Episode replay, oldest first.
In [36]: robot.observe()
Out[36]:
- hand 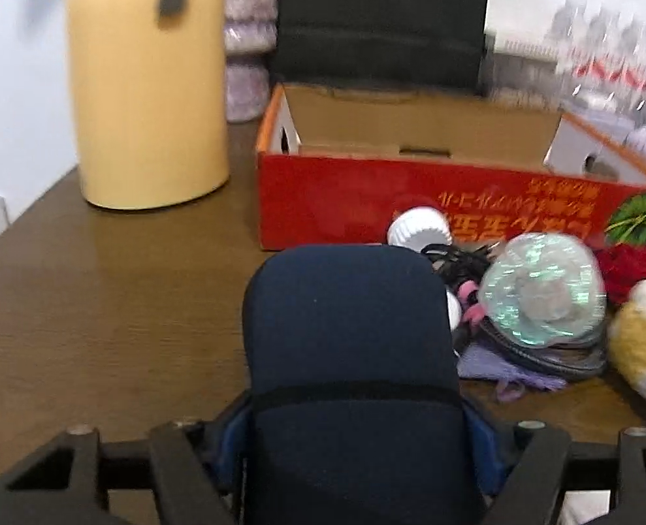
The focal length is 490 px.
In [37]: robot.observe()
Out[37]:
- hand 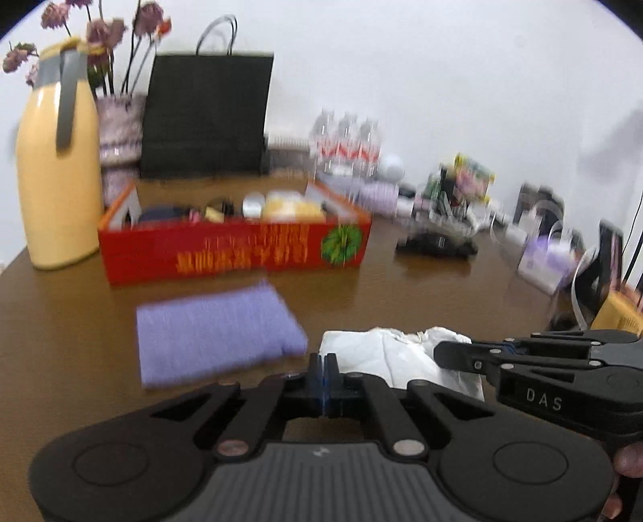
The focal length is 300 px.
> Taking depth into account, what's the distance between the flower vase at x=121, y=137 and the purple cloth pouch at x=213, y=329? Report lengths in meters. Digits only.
0.485
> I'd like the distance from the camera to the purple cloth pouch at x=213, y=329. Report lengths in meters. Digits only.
0.249
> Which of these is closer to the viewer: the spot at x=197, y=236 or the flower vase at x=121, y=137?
spot at x=197, y=236
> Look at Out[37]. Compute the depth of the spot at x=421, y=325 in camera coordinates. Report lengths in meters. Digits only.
0.314
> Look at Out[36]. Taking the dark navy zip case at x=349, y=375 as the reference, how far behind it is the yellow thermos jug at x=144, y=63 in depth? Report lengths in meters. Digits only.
0.201
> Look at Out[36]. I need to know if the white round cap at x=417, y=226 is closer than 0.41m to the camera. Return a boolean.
true
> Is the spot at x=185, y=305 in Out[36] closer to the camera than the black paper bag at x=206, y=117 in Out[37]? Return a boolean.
true
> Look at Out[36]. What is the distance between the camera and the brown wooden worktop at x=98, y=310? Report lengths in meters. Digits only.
0.274
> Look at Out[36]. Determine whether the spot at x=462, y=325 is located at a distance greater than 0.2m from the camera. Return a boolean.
true
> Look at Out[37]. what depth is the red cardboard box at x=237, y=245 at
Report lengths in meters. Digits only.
0.315
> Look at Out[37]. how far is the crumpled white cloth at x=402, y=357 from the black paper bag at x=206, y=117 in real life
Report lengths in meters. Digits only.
0.566
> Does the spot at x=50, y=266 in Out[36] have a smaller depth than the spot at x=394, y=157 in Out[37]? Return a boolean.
true
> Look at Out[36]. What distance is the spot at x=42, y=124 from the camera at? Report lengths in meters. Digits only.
0.718
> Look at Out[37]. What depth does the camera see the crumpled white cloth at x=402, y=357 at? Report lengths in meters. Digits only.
0.185
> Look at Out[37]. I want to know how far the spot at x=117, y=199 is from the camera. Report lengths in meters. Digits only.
0.319
